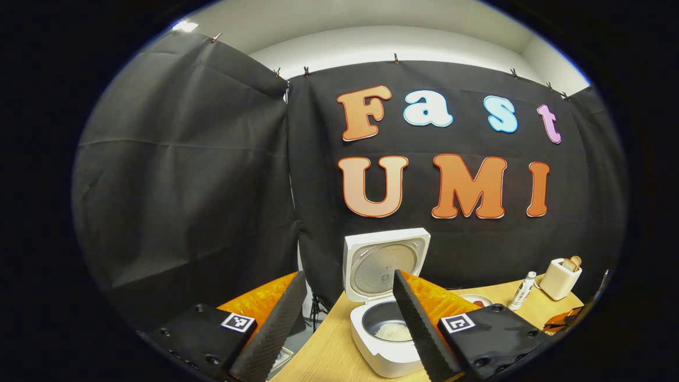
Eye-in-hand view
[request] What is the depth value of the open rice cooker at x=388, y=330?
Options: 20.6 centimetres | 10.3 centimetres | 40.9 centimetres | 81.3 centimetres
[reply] 40.9 centimetres
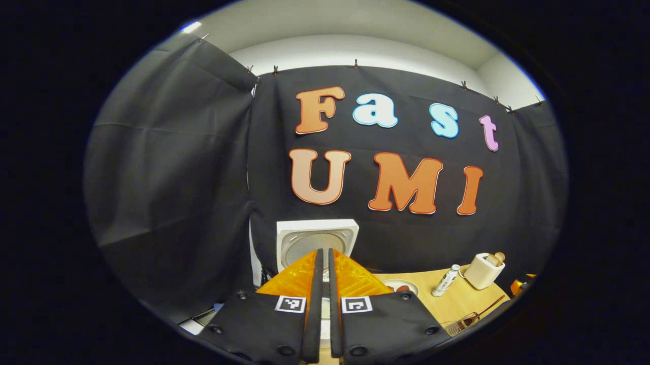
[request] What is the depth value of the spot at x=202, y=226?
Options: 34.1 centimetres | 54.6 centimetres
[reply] 54.6 centimetres
